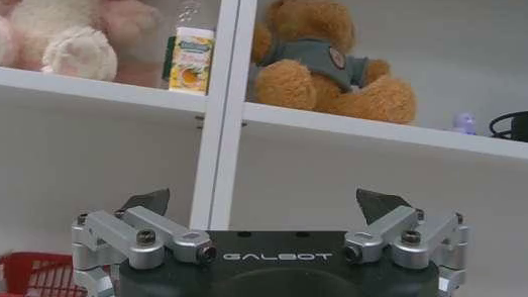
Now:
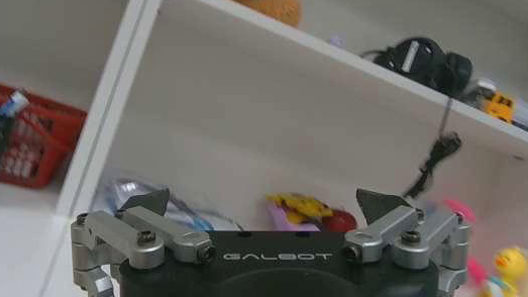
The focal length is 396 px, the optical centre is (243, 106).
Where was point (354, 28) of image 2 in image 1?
[470, 87]
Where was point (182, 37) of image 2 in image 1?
[265, 151]
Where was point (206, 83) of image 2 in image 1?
[306, 198]
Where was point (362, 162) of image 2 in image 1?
out of view
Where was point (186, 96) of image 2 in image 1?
[285, 220]
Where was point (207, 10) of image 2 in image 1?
[297, 130]
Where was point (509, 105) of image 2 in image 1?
out of view
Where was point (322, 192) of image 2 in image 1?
out of view
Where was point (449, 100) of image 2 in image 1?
out of view
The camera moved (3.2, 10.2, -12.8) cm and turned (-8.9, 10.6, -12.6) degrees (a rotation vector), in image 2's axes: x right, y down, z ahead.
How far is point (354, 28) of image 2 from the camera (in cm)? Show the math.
Match in image 1: (470, 87)
Lens distortion: small
Corrected for the turn = (470, 87) rotated by (8.9, -10.6, 12.6) degrees = (388, 68)
Disparity in y = 68 − 28 = 40 px
Pixels from centre = 68 − 106 = -38 px
Depth = (focal length × move down − pixels from centre × move ahead) / disparity = (396 × 10.2 − (-38) × (-12.8)) / 40 = (4039.2 − 486.4) / 40 = 3552.8 / 40 = 88.8 cm
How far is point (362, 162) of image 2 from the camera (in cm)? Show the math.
Match in image 1: out of view, so can't triangulate
Depth by eye ≈ 91.6 cm
